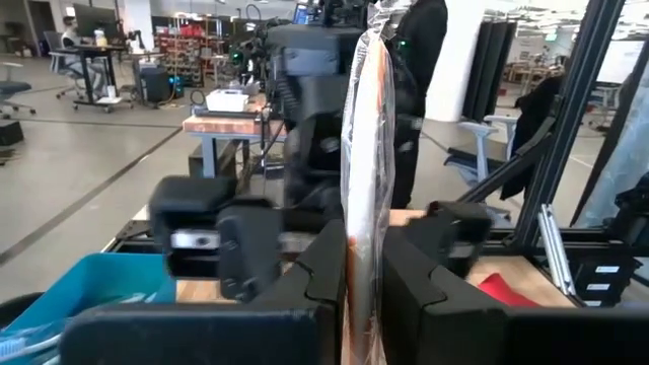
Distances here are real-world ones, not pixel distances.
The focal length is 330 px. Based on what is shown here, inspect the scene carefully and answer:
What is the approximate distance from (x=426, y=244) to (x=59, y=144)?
14.968 ft

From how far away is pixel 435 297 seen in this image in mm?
61

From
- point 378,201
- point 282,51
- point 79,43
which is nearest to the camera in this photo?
point 378,201

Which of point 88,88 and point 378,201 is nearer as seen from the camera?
point 378,201

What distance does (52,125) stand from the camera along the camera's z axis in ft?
13.714

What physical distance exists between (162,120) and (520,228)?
510.5 cm

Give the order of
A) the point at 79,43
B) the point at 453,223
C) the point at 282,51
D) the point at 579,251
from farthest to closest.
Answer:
the point at 79,43 → the point at 579,251 → the point at 282,51 → the point at 453,223

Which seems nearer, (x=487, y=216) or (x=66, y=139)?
(x=487, y=216)

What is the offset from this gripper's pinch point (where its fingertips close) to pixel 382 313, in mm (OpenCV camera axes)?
(5, 15, -22)

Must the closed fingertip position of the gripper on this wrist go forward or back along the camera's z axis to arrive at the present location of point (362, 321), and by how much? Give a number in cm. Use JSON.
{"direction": "back", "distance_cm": 2.4}

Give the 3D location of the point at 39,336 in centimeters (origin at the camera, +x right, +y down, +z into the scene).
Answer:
(-28.7, 15.1, 32.5)

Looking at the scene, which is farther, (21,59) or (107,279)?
(21,59)

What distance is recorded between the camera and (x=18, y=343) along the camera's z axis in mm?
311

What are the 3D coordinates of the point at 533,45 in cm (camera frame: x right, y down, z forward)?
(286.1, -193.3, 448.4)

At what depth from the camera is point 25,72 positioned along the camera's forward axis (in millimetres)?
4653

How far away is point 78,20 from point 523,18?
5928mm

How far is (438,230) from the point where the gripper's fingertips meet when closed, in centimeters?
8.8

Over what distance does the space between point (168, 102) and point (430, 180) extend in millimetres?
4217

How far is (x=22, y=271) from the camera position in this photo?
1.738m

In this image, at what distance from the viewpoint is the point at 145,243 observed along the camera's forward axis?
53.5 cm

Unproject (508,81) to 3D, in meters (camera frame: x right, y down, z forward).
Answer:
(2.641, -1.504, 4.730)

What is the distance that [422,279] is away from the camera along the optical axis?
0.068m

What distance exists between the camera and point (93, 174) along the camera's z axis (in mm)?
2913

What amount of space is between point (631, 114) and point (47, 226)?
11.852 feet

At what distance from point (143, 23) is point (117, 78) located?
3.122 feet

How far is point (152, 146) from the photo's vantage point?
12.311 ft

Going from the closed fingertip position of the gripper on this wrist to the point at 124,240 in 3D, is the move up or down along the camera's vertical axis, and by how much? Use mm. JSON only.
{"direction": "down", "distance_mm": 73}
